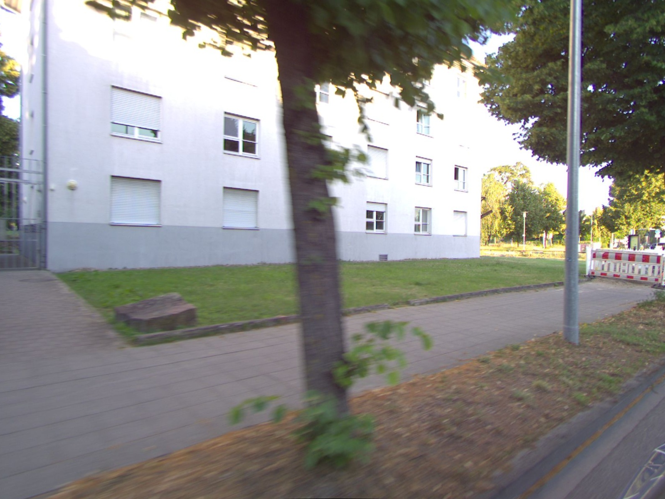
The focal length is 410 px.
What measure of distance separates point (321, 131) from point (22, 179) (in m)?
12.7

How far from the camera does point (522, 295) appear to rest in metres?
10.1

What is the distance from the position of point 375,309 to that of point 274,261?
383 inches

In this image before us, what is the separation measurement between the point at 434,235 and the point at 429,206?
1.63 m

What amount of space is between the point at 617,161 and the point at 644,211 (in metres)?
38.0

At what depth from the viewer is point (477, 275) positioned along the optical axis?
13605mm

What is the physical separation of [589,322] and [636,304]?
3.31 m

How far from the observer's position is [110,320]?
6.24m

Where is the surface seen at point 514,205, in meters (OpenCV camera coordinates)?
(25.27, -5.87, 56.94)

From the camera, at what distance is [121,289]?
883 centimetres

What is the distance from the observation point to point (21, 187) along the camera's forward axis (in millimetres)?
11830

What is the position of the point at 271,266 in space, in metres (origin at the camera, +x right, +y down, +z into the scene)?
(-2.13, 0.58, 14.38)

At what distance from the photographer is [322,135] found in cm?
269

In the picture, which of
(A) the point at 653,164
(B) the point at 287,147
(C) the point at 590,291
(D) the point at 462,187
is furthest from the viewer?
(D) the point at 462,187

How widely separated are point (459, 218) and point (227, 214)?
1551 cm

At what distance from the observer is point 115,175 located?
515 inches

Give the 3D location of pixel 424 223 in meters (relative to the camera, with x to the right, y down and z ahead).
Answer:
(5.25, -1.40, 23.41)

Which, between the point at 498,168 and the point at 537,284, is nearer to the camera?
the point at 537,284

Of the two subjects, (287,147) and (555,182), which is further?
(555,182)

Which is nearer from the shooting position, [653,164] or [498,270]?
[653,164]

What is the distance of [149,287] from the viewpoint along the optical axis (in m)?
9.05

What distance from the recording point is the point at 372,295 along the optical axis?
889 cm

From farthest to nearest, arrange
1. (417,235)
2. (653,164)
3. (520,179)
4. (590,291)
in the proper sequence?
(520,179) → (417,235) → (590,291) → (653,164)
